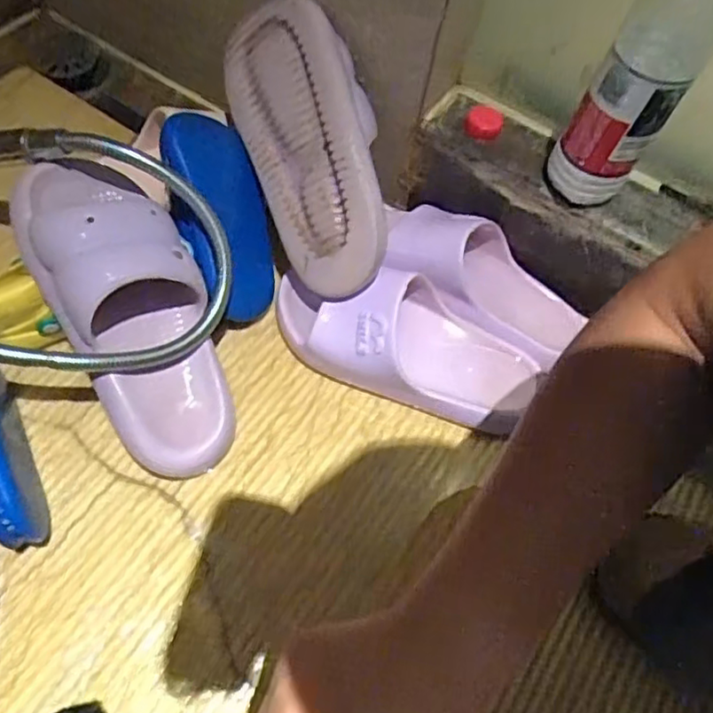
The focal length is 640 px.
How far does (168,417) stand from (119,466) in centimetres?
6.2

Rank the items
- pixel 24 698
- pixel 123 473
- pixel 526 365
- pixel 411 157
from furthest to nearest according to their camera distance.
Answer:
pixel 411 157 → pixel 526 365 → pixel 123 473 → pixel 24 698

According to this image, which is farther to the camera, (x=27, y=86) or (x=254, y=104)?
(x=27, y=86)

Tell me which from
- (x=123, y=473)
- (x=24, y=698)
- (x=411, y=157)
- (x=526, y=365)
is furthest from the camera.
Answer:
(x=411, y=157)

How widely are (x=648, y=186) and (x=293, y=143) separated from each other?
1.024 ft

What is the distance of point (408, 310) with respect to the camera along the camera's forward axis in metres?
0.559

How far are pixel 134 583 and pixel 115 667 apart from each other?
0.055m

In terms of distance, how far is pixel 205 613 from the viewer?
0.457m

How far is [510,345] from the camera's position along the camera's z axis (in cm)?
56.0

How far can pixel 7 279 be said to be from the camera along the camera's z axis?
53.0cm

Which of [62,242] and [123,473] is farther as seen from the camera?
[123,473]

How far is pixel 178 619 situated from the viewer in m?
0.457

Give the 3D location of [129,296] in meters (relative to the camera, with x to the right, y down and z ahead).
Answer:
(-0.164, -0.043, 0.455)

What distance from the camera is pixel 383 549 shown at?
501 millimetres

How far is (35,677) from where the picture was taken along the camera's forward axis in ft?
1.399

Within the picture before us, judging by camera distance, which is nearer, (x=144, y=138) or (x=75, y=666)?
(x=75, y=666)

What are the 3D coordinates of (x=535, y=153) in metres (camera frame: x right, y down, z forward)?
(0.155, -0.176, 0.561)

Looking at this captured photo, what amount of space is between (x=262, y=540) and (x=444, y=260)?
0.955ft

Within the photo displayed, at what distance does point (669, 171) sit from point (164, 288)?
40.6cm

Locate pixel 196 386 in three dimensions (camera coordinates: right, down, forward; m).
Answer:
(-0.127, 0.023, 0.503)

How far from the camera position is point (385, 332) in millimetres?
505

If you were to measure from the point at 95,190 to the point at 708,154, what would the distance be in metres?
0.479

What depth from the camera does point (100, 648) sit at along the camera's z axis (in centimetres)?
44.2
